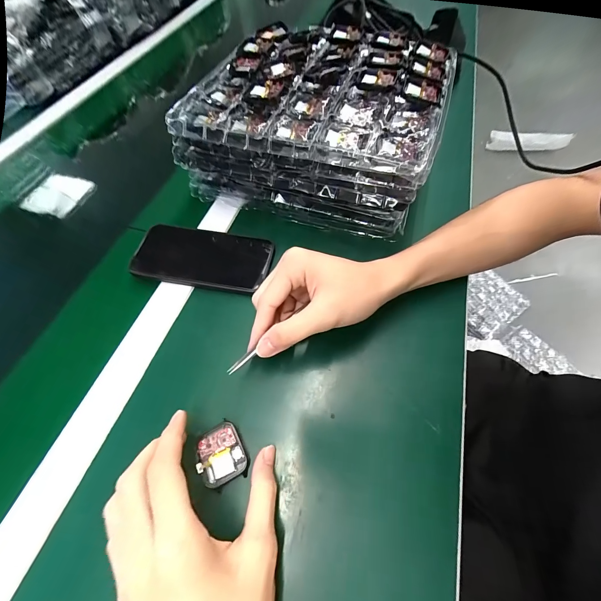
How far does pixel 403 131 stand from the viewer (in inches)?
11.55

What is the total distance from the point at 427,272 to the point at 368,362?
11.5cm

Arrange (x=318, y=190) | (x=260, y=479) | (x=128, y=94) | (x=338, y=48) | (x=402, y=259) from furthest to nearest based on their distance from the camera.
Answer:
(x=128, y=94), (x=338, y=48), (x=318, y=190), (x=402, y=259), (x=260, y=479)

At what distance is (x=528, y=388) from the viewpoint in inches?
16.48

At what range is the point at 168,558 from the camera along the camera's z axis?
156 mm

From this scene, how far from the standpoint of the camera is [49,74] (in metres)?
0.577

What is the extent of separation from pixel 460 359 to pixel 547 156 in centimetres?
169.7

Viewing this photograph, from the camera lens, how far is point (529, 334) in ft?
3.315

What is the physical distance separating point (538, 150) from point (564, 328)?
87.4 centimetres

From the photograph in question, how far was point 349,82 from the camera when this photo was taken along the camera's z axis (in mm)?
336

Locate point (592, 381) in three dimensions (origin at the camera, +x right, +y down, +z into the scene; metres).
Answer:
(0.413, 0.115, 0.403)

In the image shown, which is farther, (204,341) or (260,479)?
(204,341)

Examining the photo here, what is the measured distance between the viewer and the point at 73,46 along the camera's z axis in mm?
601

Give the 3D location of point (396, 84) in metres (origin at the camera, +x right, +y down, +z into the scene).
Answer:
(0.107, -0.240, 0.316)

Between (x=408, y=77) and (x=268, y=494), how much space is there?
44.3 cm

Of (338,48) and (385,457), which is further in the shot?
(338,48)

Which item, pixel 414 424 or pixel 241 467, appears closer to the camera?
pixel 241 467

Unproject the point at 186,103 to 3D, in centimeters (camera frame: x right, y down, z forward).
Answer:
(-12.8, -22.2, 32.1)

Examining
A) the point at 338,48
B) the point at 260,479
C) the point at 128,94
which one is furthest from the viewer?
the point at 128,94

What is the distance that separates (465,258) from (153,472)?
1.060ft

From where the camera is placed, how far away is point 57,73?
0.591 metres

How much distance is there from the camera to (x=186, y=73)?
930 mm

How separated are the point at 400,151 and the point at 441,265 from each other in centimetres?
11.8
